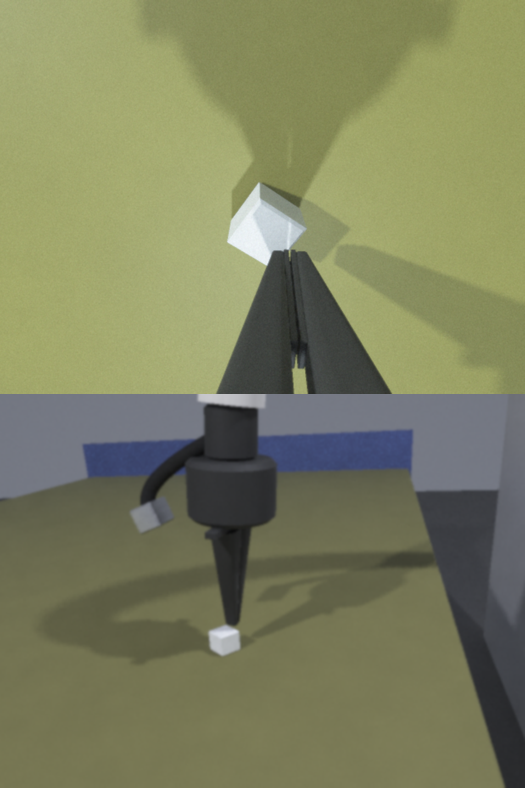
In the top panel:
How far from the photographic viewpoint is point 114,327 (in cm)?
15.1

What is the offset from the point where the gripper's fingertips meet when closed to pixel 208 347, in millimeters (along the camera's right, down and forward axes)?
(-37, 53, 46)

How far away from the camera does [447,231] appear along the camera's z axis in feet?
0.446

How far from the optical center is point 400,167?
125mm

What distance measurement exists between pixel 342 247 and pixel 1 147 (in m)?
0.143

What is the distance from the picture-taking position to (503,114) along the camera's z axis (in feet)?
0.389

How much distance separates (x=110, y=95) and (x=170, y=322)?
0.345 ft

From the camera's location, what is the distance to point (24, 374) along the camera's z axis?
0.160 meters

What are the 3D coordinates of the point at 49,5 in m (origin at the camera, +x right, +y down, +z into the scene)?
(-0.071, -0.064, 0.103)

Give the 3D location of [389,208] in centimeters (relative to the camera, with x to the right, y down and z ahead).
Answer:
(5.4, 0.5, 13.1)

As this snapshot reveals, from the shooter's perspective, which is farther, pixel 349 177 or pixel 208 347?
pixel 208 347

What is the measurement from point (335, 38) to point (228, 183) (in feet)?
0.216

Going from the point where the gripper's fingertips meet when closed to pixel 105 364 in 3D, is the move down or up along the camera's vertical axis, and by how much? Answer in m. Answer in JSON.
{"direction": "down", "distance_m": 0.063}

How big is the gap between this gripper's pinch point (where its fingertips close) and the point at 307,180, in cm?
3.4

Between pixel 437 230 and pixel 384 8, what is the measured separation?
0.091 m

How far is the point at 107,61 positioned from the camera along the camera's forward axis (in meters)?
0.109

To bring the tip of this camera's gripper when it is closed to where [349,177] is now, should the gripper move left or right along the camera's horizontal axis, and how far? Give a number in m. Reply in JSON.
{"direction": "right", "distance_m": 0.026}

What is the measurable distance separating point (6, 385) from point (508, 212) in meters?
0.259

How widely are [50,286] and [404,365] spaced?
0.178 m

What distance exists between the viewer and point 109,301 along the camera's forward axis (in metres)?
0.145

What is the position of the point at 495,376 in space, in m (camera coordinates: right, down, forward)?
(0.125, 0.096, 0.167)

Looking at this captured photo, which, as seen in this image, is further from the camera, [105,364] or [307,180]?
[105,364]

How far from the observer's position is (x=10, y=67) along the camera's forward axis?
0.110 meters

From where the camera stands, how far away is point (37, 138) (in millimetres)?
118

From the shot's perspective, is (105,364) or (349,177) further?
(105,364)
